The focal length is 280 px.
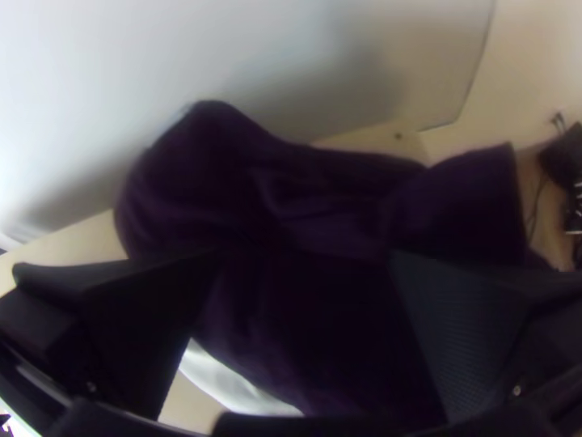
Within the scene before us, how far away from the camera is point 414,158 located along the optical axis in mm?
242

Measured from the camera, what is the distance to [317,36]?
343mm

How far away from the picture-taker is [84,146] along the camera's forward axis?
0.45 meters

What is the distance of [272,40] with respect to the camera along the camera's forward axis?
34.0 cm

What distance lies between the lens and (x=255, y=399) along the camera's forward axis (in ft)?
0.53

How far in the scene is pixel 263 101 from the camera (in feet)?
1.52

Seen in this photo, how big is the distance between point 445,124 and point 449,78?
0.625 ft

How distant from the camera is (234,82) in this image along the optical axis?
406 millimetres

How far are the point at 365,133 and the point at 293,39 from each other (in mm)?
210

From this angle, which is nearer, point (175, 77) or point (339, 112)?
point (175, 77)

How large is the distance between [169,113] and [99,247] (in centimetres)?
26.3

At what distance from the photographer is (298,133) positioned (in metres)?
0.58

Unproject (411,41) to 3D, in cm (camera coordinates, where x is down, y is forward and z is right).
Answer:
(-29.2, 36.4, 20.2)

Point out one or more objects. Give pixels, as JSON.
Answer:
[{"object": "dark garment", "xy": [316, 202]}]

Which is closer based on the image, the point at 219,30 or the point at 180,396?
the point at 180,396

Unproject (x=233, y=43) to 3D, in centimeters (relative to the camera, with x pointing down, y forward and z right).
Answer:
(-24.5, 33.2, -8.7)

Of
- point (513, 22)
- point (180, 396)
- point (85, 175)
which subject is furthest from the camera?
point (85, 175)

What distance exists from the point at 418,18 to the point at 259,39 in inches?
9.96
